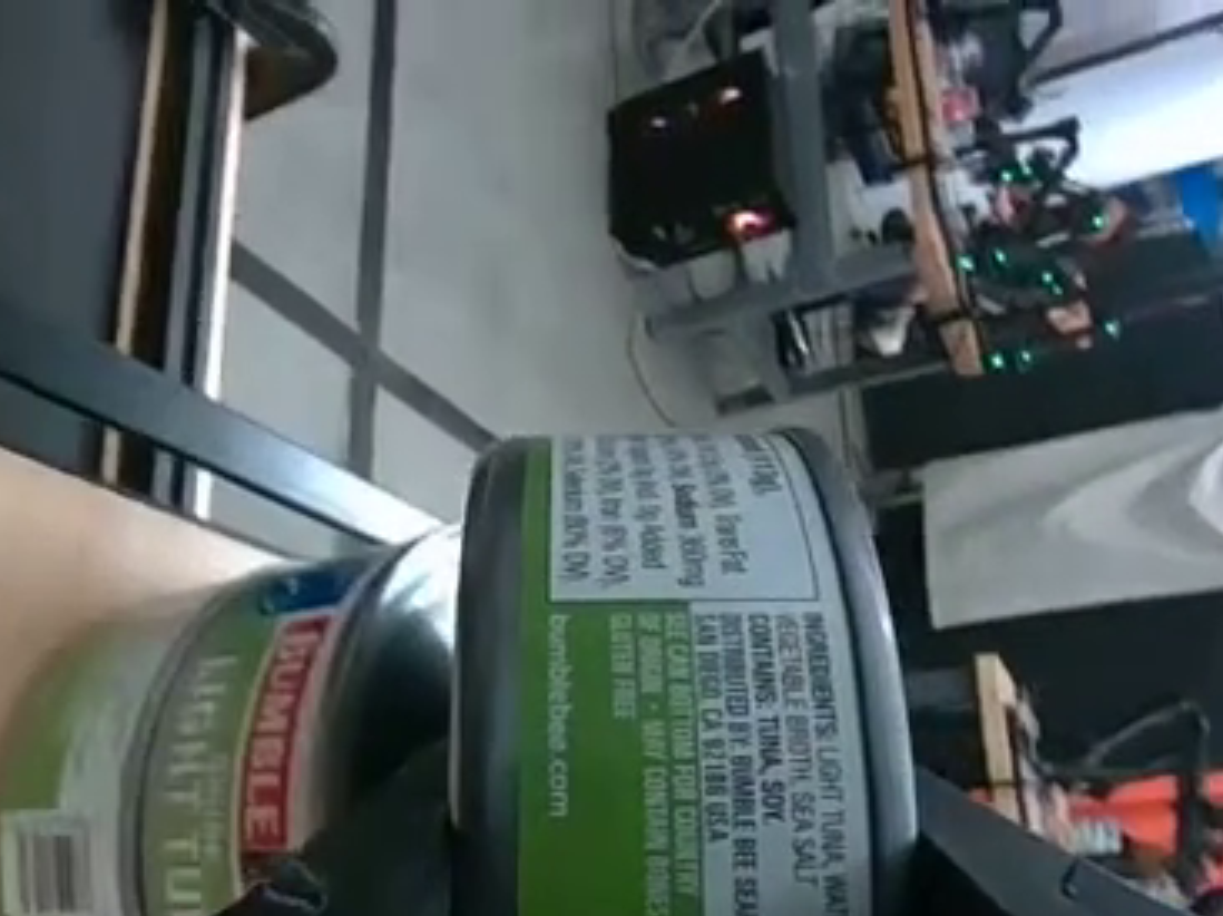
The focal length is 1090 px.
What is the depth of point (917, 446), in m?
4.918
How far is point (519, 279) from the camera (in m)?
2.500
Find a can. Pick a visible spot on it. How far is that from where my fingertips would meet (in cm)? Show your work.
Where the fingertips would meet: pixel (669, 779), depth ≈ 10.9 cm
Can: pixel (683, 747), depth ≈ 8.2 cm
Ahead = object depth − fingertip depth = 8.2 − 10.9 = -2.7 cm
Right of the fingertips ≈ -0.1 cm
Down from the fingertips ≈ -0.7 cm
Total distance = √(ahead² + right² + down²) = √((-2.7)² + (-0.1)² + (-0.7)²) = 2.8 cm
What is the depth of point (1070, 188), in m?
3.383
